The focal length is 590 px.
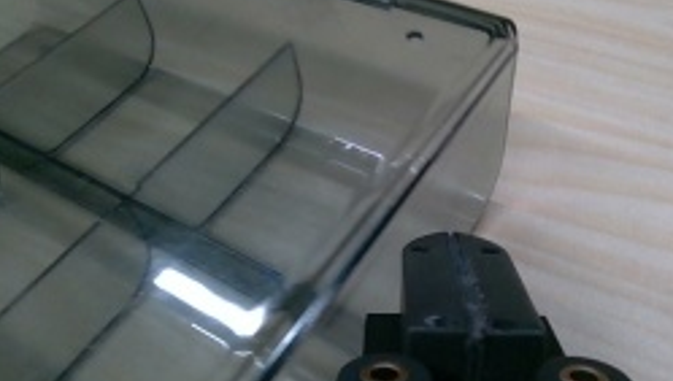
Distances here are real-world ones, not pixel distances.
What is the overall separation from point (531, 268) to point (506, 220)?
15 millimetres

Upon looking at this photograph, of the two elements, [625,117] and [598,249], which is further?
[625,117]

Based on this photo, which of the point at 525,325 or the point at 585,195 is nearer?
the point at 525,325

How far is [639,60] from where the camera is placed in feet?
0.578

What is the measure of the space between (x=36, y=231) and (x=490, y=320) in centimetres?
12.6

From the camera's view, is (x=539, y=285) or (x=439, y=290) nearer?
(x=439, y=290)

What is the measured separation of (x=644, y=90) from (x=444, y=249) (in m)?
0.112

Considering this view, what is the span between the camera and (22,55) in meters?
0.225

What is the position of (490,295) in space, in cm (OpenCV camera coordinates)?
(2.1, 1.5, 7.8)

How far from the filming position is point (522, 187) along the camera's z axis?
0.151 m

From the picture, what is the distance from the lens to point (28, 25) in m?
0.238

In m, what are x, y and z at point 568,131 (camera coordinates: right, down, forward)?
(0.065, -0.017, 0.161)

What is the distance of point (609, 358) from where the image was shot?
11.8cm

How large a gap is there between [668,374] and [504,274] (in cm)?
5.9

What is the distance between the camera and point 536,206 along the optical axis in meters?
0.146

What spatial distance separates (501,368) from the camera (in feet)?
0.232

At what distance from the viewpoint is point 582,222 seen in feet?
0.463
